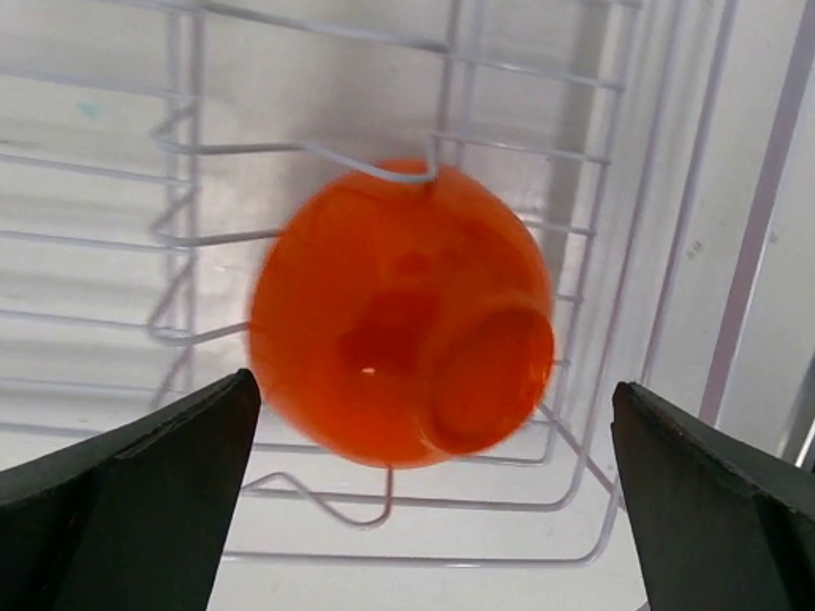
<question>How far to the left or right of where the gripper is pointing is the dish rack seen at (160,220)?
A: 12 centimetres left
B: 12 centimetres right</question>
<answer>A</answer>
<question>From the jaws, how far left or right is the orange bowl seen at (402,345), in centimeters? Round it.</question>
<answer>1 centimetre left</answer>
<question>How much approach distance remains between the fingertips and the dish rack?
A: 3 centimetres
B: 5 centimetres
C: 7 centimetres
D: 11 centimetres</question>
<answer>D</answer>
